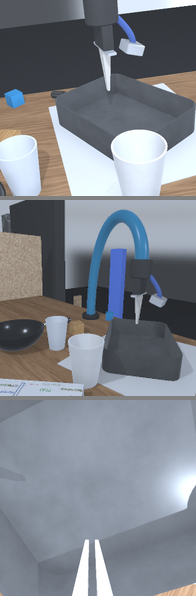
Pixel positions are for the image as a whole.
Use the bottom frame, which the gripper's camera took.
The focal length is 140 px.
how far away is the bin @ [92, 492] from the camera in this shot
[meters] About 0.169 m.
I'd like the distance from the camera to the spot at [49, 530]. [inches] About 7.2 in.
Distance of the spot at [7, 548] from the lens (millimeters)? About 157 mm.
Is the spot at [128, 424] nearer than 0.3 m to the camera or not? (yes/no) Yes.
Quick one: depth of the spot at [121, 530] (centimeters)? About 18.8 cm.
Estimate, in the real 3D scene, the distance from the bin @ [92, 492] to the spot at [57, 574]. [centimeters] About 13.6 cm.
